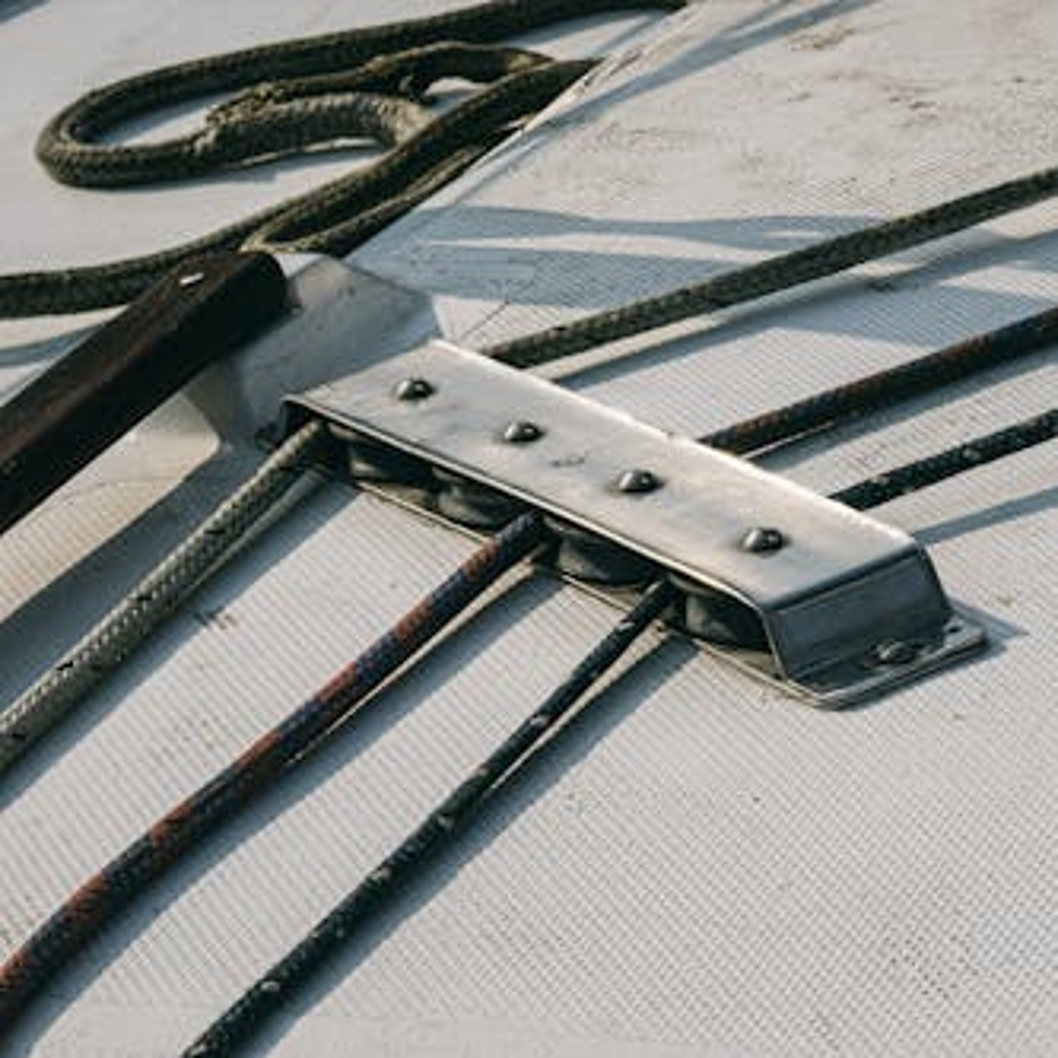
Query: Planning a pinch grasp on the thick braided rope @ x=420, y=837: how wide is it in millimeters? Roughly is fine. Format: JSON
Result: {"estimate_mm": 9}
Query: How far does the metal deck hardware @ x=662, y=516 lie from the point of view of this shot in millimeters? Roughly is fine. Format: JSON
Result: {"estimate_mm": 1217}
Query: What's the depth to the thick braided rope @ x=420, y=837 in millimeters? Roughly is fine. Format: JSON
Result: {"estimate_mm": 1127}
